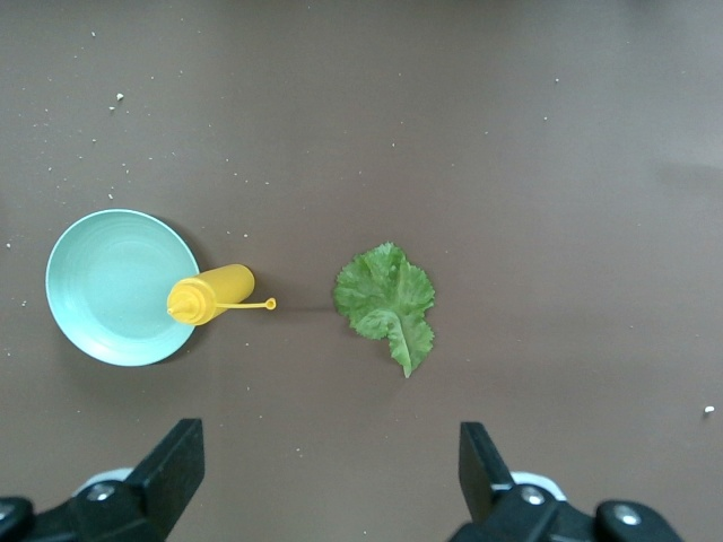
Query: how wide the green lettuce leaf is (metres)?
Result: 0.144 meters
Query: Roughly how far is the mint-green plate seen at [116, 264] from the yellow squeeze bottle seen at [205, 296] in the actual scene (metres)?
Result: 0.223 meters
